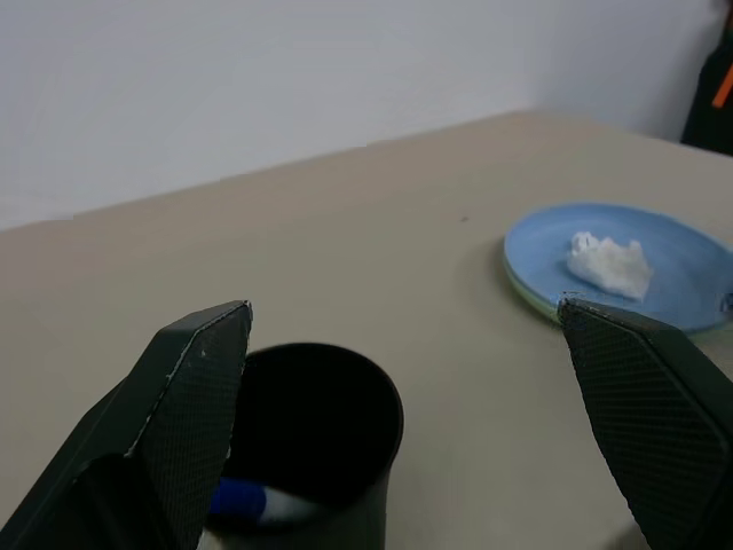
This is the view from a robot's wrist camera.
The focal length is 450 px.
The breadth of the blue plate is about 70 millimeters.
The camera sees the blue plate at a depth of 370 millimeters.
